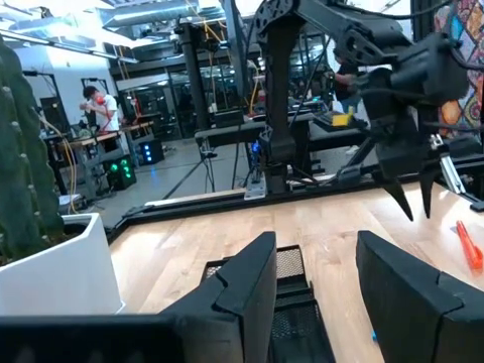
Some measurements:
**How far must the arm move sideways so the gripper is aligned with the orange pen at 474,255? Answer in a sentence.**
The left-right offset of the orange pen at 474,255 with respect to the end effector is 0.239 meters right.

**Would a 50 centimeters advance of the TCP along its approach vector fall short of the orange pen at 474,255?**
no

